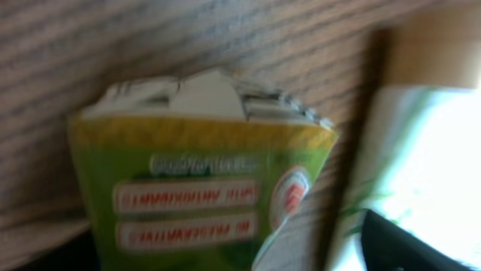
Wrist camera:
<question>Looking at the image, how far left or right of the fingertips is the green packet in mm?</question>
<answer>7 to the left</answer>
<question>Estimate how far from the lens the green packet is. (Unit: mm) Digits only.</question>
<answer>52</answer>
